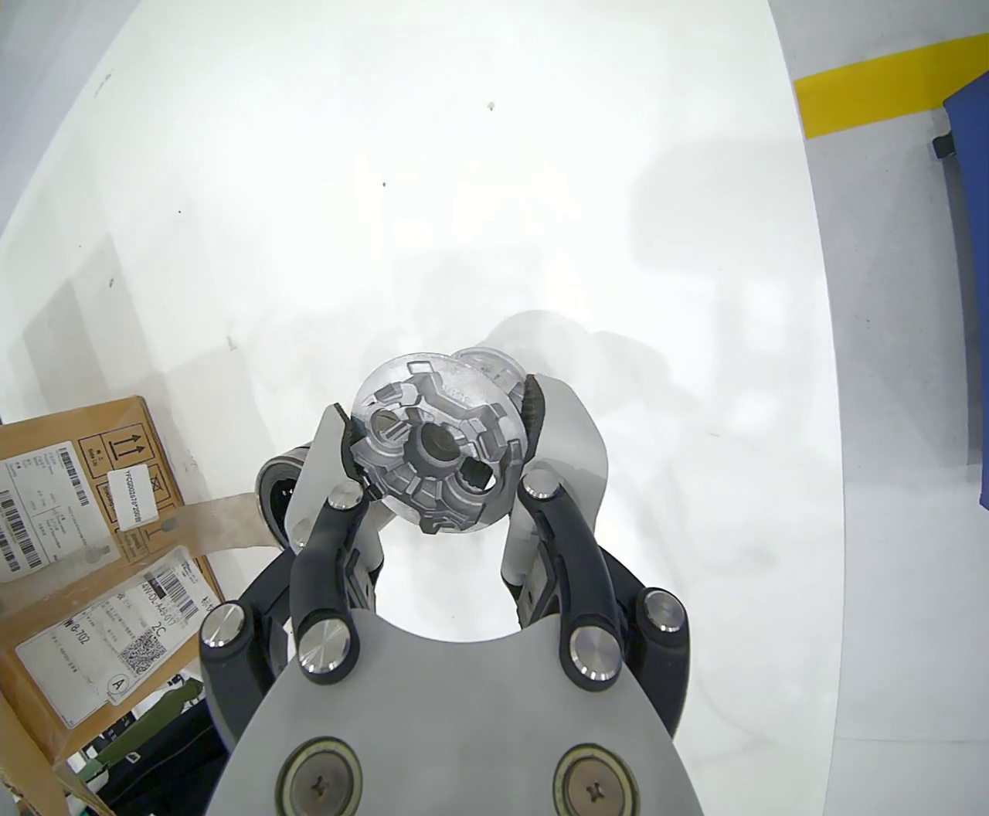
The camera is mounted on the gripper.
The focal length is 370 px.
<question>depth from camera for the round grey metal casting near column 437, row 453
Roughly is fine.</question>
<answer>Around 4 inches.</answer>
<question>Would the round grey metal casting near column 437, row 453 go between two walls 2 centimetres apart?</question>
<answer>No</answer>
